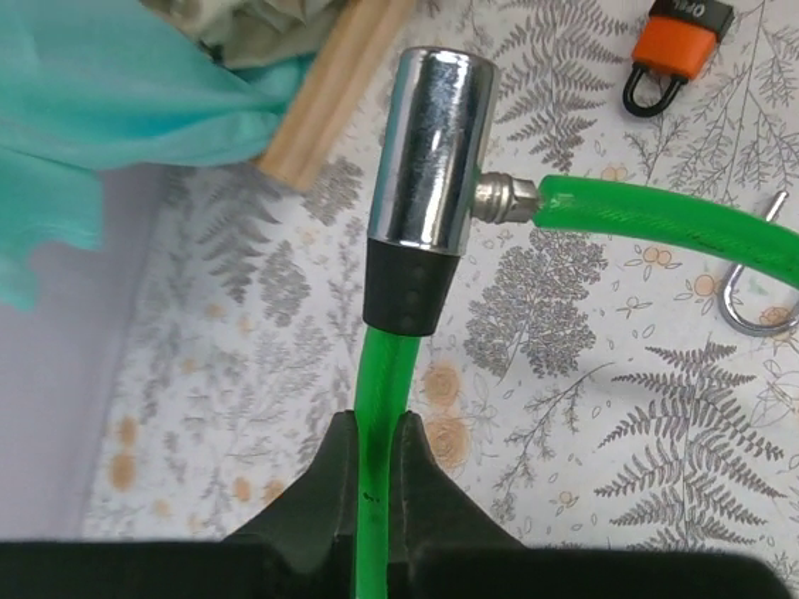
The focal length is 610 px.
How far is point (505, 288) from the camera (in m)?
0.43
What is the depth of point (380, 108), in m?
0.50
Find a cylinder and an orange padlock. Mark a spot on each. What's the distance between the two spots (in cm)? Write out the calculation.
Cylinder: pixel (445, 85), depth: about 11.7 cm
Orange padlock: pixel (687, 36), depth: about 36.2 cm
Offset across the image: about 21.7 cm
Depth offset = 36.2 - 11.7 = 24.5 cm
Total distance = sqrt(offset across the image^2 + depth offset^2) = sqrt(21.7^2 + 24.5^2) = 32.7 cm
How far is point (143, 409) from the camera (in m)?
0.60
